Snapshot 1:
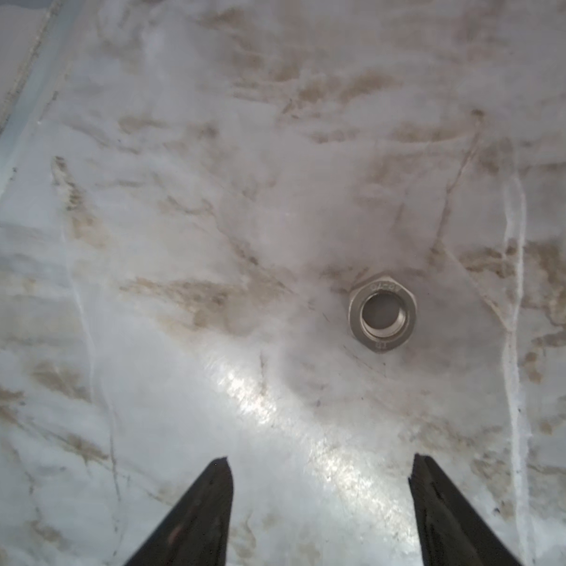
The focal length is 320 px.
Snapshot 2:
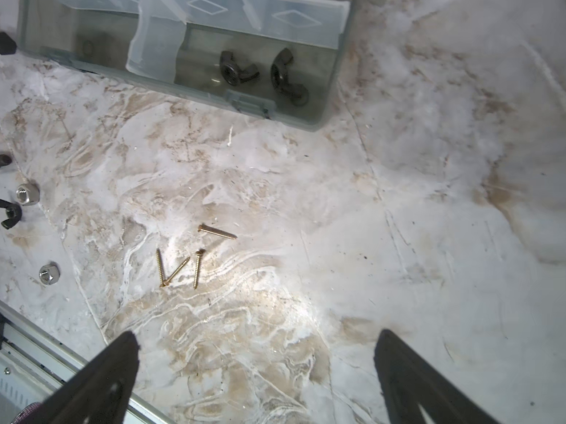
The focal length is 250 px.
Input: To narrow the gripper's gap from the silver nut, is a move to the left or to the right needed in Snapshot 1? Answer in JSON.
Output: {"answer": "right"}
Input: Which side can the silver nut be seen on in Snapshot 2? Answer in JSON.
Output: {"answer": "left"}
